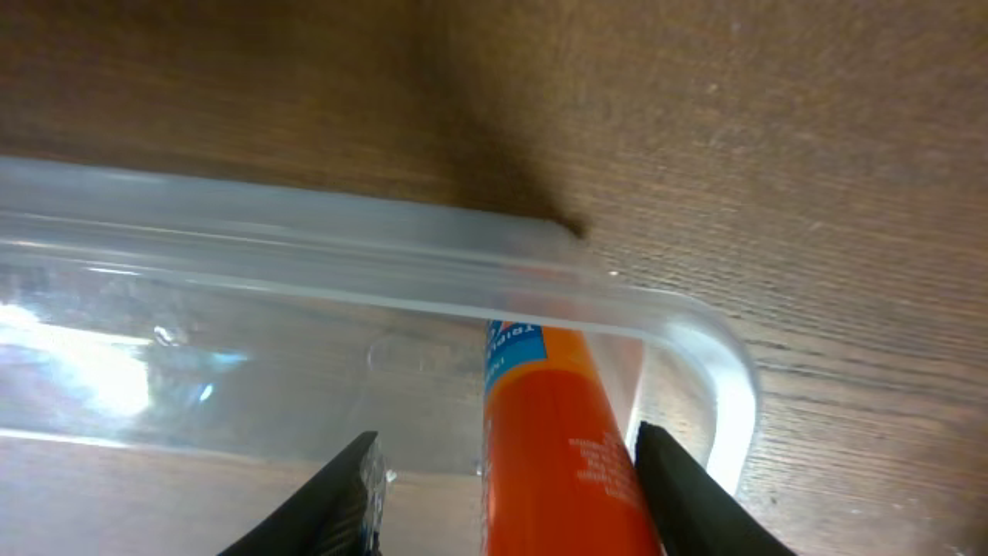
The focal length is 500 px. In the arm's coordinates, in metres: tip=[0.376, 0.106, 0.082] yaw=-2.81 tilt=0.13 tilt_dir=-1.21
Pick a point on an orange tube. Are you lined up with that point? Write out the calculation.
Orange tube: at (536, 369)
Going straight down, the gripper lands at: (491, 298)
Offset right in the picture ≈ 0.010 m
Offset up in the picture ≈ 0.010 m, after correcting for the viewing angle (in raw pixels, the point is below the landing spot)
Picture right, in the arm's axes = (cos(yaw), sin(yaw)) = (cos(-2.81), sin(-2.81)) = (-0.946, -0.326)
Picture up, in the arm's axes = (-sin(yaw), cos(yaw)) = (0.326, -0.946)
Move = offset right · picture right + offset up · picture up = 0.010 · (-0.946, -0.326) + 0.010 · (0.326, -0.946) = (-0.006, -0.013) m
Goal = tip + move = (0.376, 0.106) + (-0.006, -0.013) = (0.370, 0.093) m
Distance to move = √((-0.006)² + (-0.013)²) = 0.014 m
Lined up (within 0.02 m)? 0.014 < 0.02, so yes
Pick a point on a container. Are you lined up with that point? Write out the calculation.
Container: at (241, 322)
Going straight down, the gripper lands at: (491, 298)
Offset right in the picture ≈ -0.095 m
Offset up in the picture ≈ -0.011 m
Picture right, in the arm's axes = (cos(yaw), sin(yaw)) = (cos(-2.81), sin(-2.81)) = (-0.946, -0.326)
Picture up, in the arm's axes = (-sin(yaw), cos(yaw)) = (0.326, -0.946)
Move = offset right · picture right + offset up · picture up = -0.095 · (-0.946, -0.326) + (-0.011) · (0.326, -0.946) = (0.086, 0.041) m
Goal = tip + move = (0.376, 0.106) + (0.086, 0.041) = (0.462, 0.147) m
Distance to move = √(0.086² + 0.041²) = 0.095 m
Lined up (within 0.02 m)? 0.095 ≥ 0.02, so no
